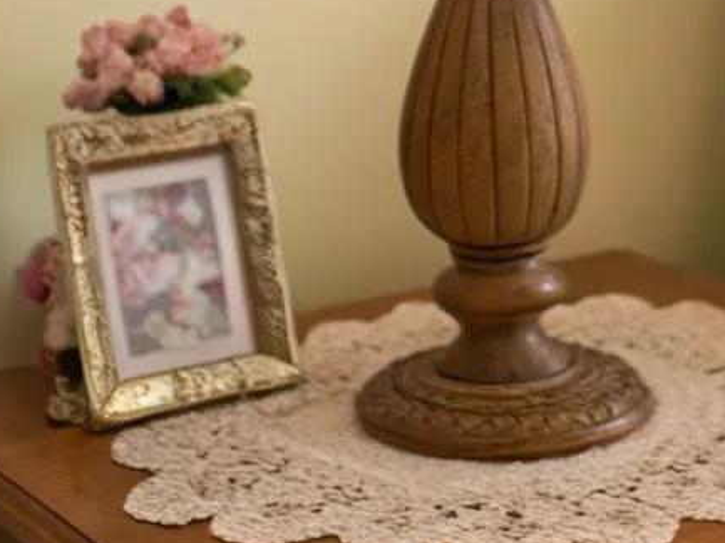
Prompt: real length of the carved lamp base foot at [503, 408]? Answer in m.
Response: ~0.12 m

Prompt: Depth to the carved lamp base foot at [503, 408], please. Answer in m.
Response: ~1.34 m

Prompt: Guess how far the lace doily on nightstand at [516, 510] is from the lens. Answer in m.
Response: ~1.28 m

